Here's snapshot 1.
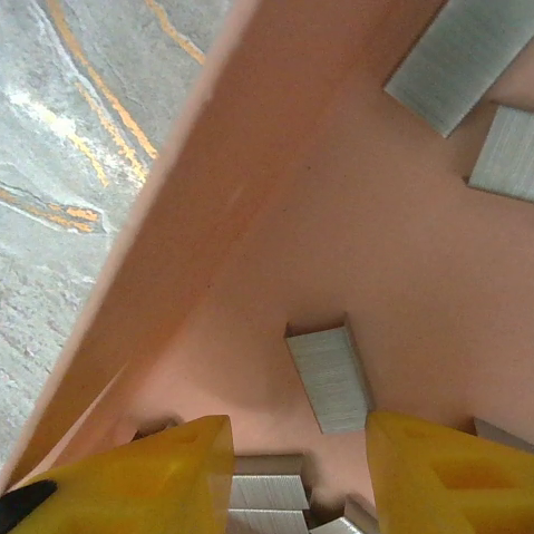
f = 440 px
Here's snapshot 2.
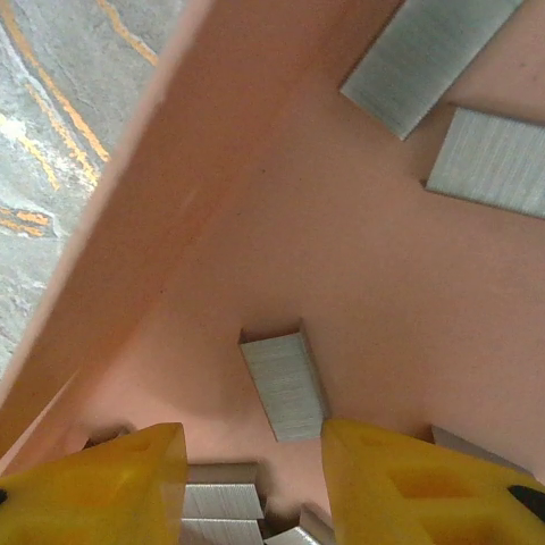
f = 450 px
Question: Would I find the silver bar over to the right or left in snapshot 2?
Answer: Right.

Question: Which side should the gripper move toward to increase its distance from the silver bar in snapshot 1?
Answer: Left.

